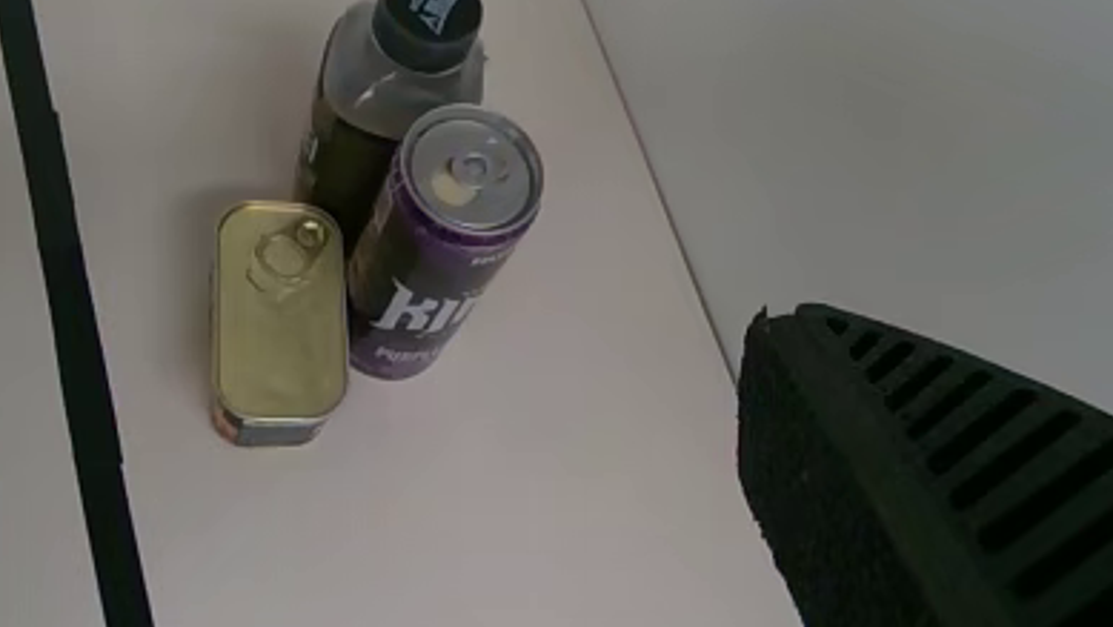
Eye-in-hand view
- If this photo were printed and then turned round through a half circle, which side would the dark strip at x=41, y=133 be on, left or right?
A. left B. right
- B
- Someone faces the lens and wants the bottle at x=401, y=55. Starting from the dark strip, which way should they reach, their left or right?
A. left B. right
- A
